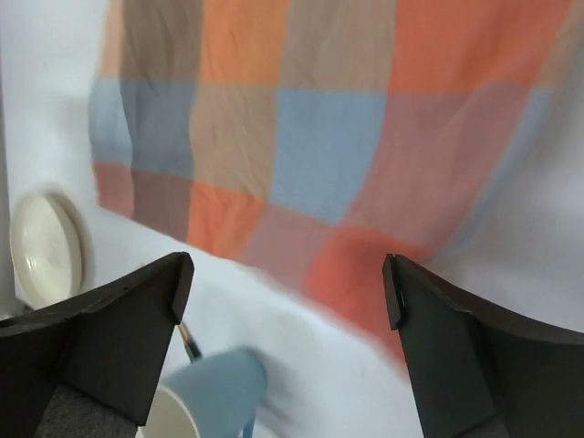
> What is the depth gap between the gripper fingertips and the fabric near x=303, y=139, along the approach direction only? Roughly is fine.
It's 16 centimetres.
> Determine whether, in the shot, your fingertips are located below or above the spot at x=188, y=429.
The fingertips appear above the spot at x=188, y=429 in the shot.
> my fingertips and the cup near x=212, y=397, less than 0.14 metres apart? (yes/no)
No.
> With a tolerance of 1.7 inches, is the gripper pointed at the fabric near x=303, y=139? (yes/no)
No.
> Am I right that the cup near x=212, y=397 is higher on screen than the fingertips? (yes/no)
No.
